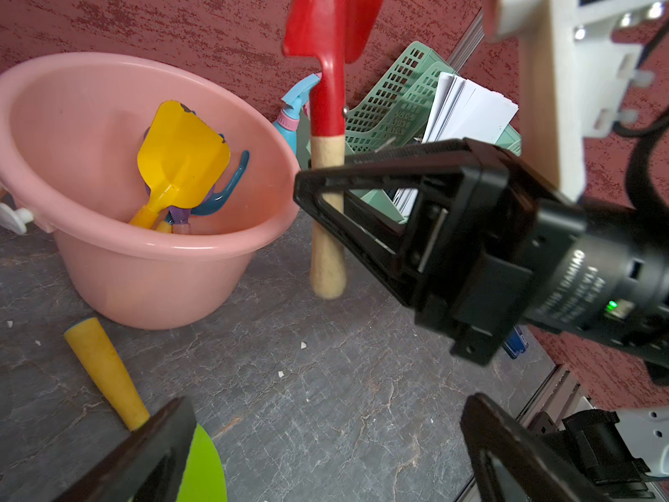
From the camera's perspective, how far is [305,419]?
328 mm

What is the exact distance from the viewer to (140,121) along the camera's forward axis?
29.0 centimetres

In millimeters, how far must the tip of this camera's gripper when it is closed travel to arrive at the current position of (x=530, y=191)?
99

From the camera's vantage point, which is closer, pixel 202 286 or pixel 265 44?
pixel 202 286

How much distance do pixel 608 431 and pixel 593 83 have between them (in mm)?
448

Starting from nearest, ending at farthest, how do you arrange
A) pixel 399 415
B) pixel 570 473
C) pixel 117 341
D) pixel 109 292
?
pixel 570 473 → pixel 109 292 → pixel 117 341 → pixel 399 415

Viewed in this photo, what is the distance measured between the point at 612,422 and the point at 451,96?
1.588 feet

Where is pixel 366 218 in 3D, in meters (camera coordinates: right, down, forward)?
(0.017, -0.017, 0.156)

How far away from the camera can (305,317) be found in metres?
0.407

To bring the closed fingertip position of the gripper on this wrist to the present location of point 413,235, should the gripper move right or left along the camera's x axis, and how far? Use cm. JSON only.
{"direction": "right", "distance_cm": 3.6}

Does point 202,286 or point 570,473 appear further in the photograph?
point 202,286

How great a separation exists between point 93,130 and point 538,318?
368 millimetres

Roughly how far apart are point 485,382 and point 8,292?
0.661 m

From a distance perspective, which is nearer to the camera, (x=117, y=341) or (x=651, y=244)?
(x=651, y=244)

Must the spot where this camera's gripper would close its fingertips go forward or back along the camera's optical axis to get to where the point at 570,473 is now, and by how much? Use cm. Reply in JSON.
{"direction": "back", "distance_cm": 3.2}

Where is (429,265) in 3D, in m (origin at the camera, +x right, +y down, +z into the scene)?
(0.040, 0.006, 0.120)

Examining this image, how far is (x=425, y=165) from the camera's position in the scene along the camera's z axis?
111mm

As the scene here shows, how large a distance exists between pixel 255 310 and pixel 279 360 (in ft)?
0.228

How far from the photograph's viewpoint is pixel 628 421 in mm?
351

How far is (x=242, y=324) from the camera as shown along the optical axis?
35.5 centimetres

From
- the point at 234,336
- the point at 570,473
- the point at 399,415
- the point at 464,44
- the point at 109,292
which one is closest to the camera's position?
the point at 570,473

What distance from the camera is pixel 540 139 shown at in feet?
0.338

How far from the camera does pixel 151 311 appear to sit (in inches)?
9.94

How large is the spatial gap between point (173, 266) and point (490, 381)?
0.560 metres

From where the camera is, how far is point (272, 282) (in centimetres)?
41.4

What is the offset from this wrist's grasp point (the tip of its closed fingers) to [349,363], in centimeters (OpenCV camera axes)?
(2.3, 9.9, 30.4)

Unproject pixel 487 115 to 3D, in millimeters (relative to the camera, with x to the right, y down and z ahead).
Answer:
(295, -245, 549)
